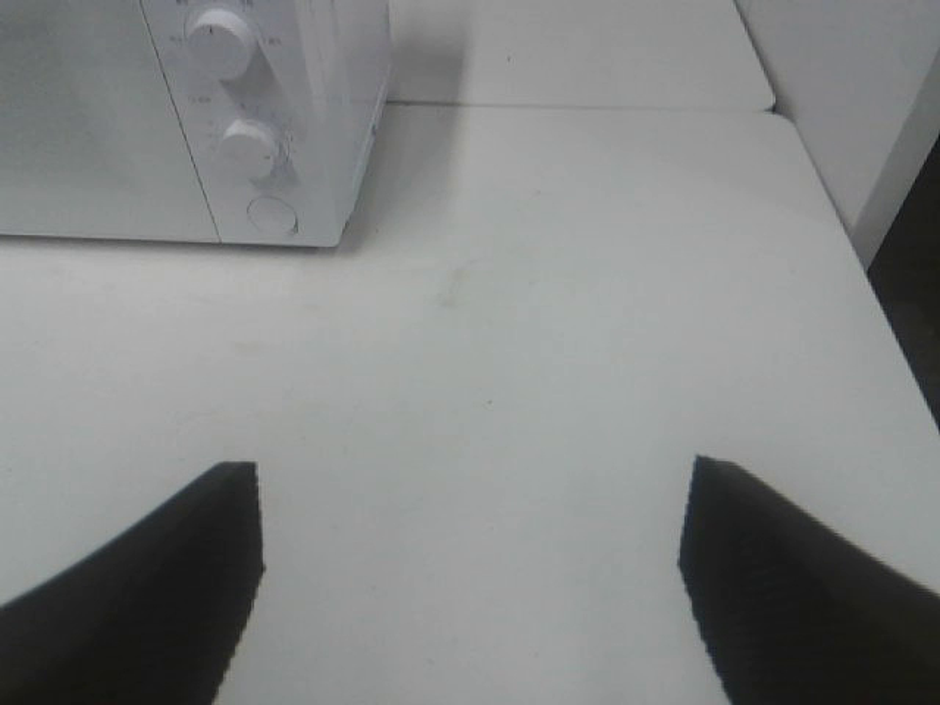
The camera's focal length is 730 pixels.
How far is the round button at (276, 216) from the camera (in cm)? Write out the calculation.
Physical size ≈ 3.5 cm
Edge pixels: (248, 216), (295, 216)
Apparent size = 295 - 248 = 47 px
Distance = focal length · physical size / apparent size = 730 · 3.5 / 47 = 54.4 cm
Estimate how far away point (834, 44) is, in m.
0.631
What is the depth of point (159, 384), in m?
0.495
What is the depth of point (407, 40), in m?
0.819
